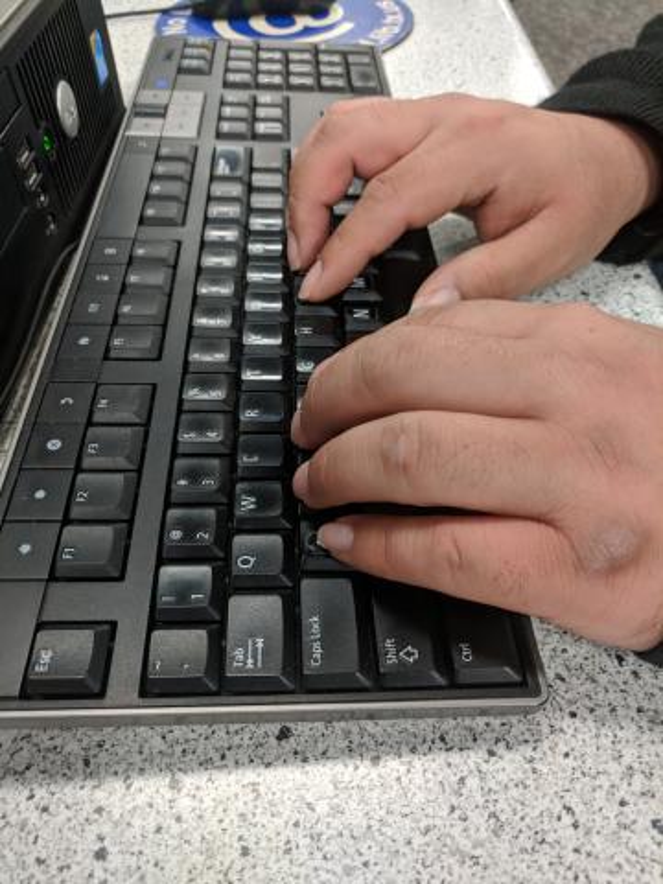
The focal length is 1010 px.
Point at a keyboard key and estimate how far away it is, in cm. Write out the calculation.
Location: (332, 636)
Edge pixels: (323, 579), (339, 689)
Size in pixels = √((339 − 323)² + (689 − 579)²) = 111 px
Actual size ≈ 3.0 cm
Distance from the camera = focal length × actual size / size in pixels = 1010 × 3.0 / 111 = 27.3 cm
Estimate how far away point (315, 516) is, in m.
0.296
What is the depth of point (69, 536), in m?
0.285
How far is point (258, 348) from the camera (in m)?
0.340
